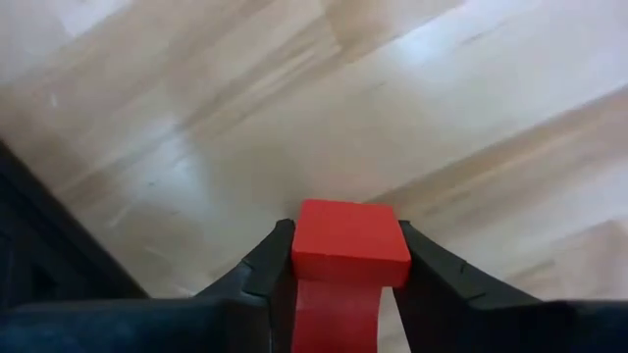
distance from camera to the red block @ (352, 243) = 83 mm
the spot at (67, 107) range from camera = 102 mm
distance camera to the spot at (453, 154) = 104 mm
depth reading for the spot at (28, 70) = 98 mm
